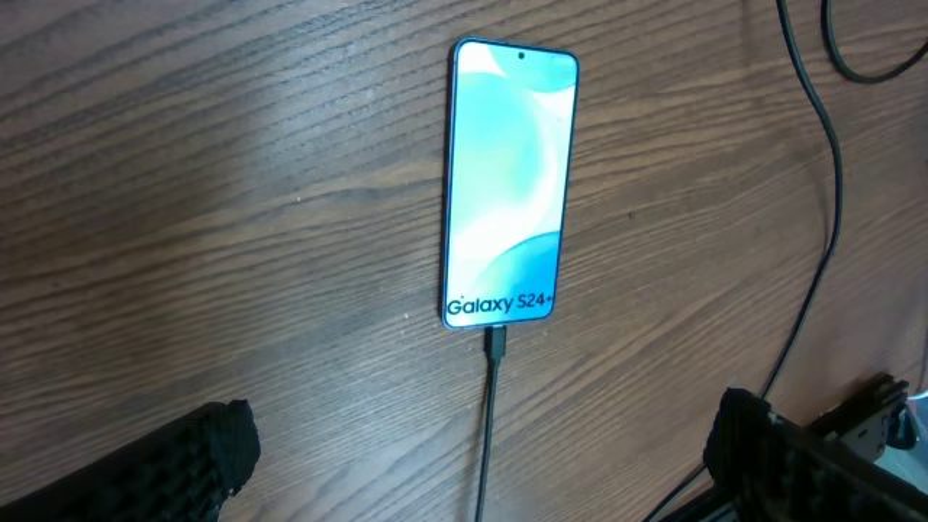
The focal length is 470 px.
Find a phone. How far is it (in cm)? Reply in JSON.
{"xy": [514, 80], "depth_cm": 24.9}
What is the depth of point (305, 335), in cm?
25.0
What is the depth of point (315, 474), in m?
0.274
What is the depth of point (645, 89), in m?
0.295
